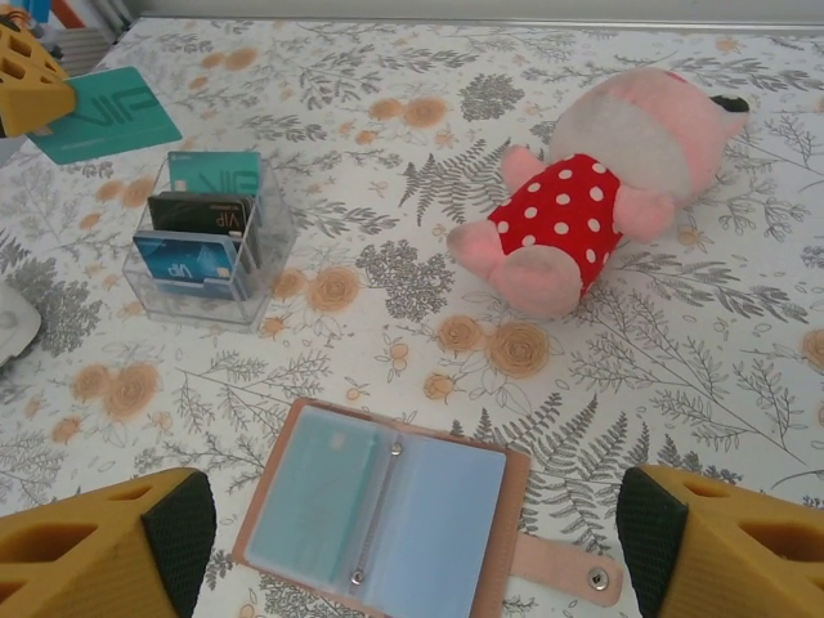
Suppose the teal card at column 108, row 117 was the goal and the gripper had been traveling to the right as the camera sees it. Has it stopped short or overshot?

overshot

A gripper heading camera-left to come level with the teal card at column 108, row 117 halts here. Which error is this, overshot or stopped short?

stopped short

